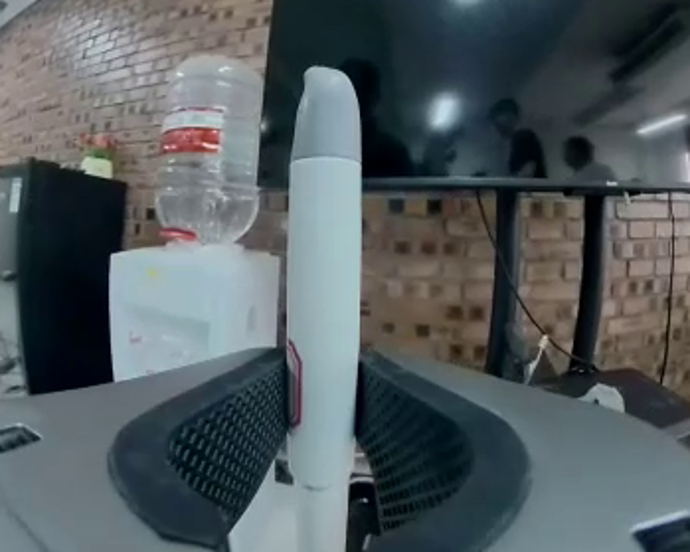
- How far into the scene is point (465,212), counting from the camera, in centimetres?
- 83.7 cm
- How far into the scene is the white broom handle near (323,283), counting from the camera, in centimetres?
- 9.6 cm
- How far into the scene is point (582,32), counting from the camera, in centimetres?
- 35.7 cm
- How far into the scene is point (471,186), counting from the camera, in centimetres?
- 45.8 cm
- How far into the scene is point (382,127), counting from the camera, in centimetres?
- 46.0 cm
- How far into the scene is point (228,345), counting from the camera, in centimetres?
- 57.6 cm
